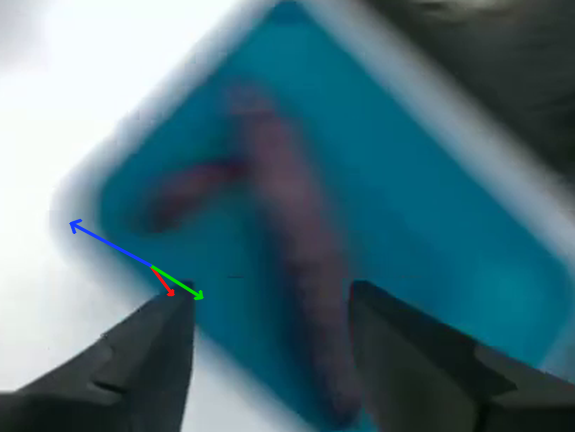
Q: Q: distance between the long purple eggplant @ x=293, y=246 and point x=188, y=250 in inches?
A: 2.1 in.
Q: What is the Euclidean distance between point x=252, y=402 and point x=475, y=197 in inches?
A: 6.4 in.
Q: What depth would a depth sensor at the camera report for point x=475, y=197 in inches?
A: 10.4 in.
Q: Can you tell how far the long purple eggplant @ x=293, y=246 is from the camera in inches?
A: 8.9 in.
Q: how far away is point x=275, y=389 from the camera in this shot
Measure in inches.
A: 9.2 in.
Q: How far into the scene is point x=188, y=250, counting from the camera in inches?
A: 8.8 in.
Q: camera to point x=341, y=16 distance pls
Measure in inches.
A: 9.8 in.
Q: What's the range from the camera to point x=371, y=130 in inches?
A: 9.8 in.
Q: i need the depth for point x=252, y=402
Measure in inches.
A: 9.1 in.
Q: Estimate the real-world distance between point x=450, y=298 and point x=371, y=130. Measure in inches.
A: 3.9 in.
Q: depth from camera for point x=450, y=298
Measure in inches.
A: 10.2 in.
